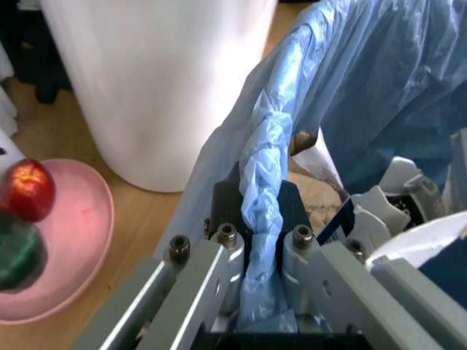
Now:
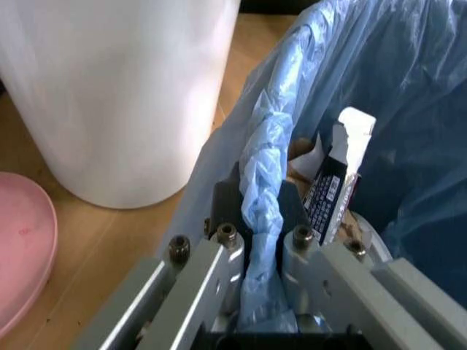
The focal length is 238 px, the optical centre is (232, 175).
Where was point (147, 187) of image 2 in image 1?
[189, 171]
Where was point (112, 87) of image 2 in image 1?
[167, 79]
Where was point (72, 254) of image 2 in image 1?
[125, 232]
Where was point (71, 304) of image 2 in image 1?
[127, 275]
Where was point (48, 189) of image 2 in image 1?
[101, 175]
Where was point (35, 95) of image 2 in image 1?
[99, 89]
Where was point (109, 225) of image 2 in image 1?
[155, 206]
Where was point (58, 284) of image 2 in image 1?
[115, 257]
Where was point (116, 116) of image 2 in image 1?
[168, 105]
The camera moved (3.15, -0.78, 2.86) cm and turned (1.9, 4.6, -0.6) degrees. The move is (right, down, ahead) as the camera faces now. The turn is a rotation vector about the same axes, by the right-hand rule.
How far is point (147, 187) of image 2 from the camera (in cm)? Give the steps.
Match in image 1: (189, 171)
Lens distortion: small
Corrected for the turn = (189, 171) rotated by (-1.9, -4.6, 0.6) degrees = (169, 178)
Disparity in x = 169 - 147 = 22 px
Pixels from centre = 169 - 232 = -63 px
Depth = (focal length * move right - pixels from centre * move ahead) / disparity = (238 * 3.15 - (-63) * 2.86) / 22 = (749.7 - (-180.18)) / 22 = 929.88 / 22 = 42.3 cm
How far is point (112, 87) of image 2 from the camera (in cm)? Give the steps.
Match in image 1: (167, 79)
Lens distortion: small, but non-square pixels can throw off triangulation
Estimated depth: about 27.7 cm
